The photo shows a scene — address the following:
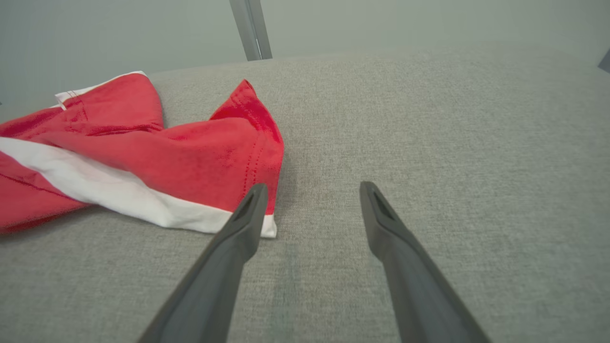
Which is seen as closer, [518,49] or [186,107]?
[186,107]

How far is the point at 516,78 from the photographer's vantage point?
0.226m

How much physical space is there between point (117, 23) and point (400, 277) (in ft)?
2.823

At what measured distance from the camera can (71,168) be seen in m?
0.159

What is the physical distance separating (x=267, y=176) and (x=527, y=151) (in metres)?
0.178

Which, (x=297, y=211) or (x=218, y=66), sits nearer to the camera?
(x=297, y=211)

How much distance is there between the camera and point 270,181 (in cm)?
13.1

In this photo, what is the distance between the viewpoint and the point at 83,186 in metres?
0.154

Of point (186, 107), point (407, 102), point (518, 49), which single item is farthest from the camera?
point (518, 49)

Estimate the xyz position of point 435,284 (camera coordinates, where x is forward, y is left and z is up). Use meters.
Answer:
(0.062, -0.035, -0.031)

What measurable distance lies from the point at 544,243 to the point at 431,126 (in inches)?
4.01

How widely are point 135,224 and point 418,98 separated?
0.802ft

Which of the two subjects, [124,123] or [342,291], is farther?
[124,123]

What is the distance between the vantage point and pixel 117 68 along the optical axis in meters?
0.693

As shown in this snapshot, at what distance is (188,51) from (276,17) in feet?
0.869

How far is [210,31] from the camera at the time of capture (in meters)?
0.617

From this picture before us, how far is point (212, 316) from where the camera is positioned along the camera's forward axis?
0.057 m

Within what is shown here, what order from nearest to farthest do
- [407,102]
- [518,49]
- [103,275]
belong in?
[103,275]
[407,102]
[518,49]

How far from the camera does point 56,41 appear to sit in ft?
2.087

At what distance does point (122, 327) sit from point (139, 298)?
0.014 m

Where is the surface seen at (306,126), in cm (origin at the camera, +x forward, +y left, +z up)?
(20.1, -0.1, 3.7)

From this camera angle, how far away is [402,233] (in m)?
0.077

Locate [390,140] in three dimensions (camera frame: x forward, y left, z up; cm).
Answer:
(17.8, -6.5, 2.2)
